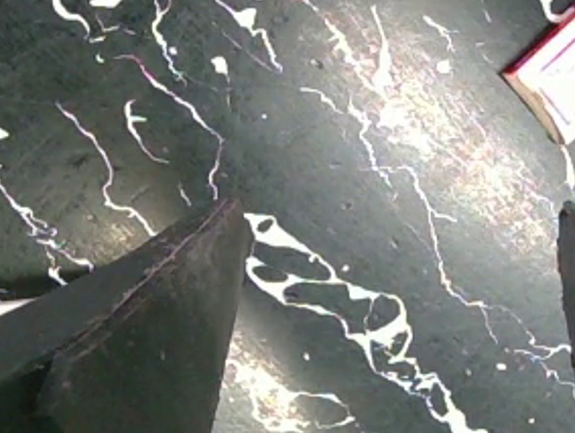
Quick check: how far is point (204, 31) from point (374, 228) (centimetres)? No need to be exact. roughly 10 centimetres
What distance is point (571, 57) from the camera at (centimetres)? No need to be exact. It's 31 centimetres away.
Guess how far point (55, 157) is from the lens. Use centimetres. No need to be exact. 31 centimetres.
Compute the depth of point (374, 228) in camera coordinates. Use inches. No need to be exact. Depth: 13 inches.
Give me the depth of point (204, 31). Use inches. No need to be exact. Its depth is about 12 inches.
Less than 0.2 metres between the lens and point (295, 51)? no
